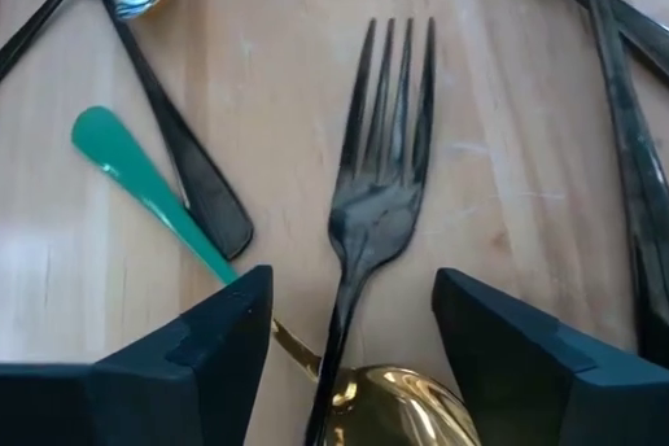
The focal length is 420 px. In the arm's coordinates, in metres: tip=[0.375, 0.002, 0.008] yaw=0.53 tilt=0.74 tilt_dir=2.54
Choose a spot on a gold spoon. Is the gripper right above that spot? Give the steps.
Gold spoon: pixel (399, 407)
Going straight down, the gripper lands at: (365, 293)
Offset right in the picture ≈ 0.008 m
Offset up in the picture ≈ -0.028 m
Picture right, in the arm's axes = (cos(yaw), sin(yaw)) = (cos(0.53), sin(0.53)) = (0.863, 0.506)
Picture up, in the arm's axes = (-sin(yaw), cos(yaw)) = (-0.506, 0.863)
Move = offset right × picture right + offset up × picture up = 0.008 × (0.863, 0.506) + (-0.028) × (-0.506, 0.863) = (0.021, -0.020) m
Target = tip + move = (0.375, 0.002) + (0.021, -0.020) = (0.396, -0.018) m
Distance to move = √(0.021² + (-0.020)²) = 0.029 m
Lined up (within 0.02 m)? 0.029 ≥ 0.02, so no
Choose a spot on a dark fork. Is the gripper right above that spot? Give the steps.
Dark fork: pixel (379, 200)
Going straight down, the gripper lands at: (365, 293)
Offset right in the picture ≈ 0.005 m
Offset up in the picture ≈ 0.027 m
Picture right, in the arm's axes = (cos(yaw), sin(yaw)) = (cos(0.53), sin(0.53)) = (0.863, 0.506)
Picture up, in the arm's axes = (-sin(yaw), cos(yaw)) = (-0.506, 0.863)
Move = offset right × picture right + offset up × picture up = 0.005 × (0.863, 0.506) + 0.027 × (-0.506, 0.863) = (-0.009, 0.026) m
Target = tip + move = (0.375, 0.002) + (-0.009, 0.026) = (0.366, 0.028) m
Distance to move = √((-0.009)² + 0.026²) = 0.028 m
Lined up (within 0.02 m)? 0.028 ≥ 0.02, so no
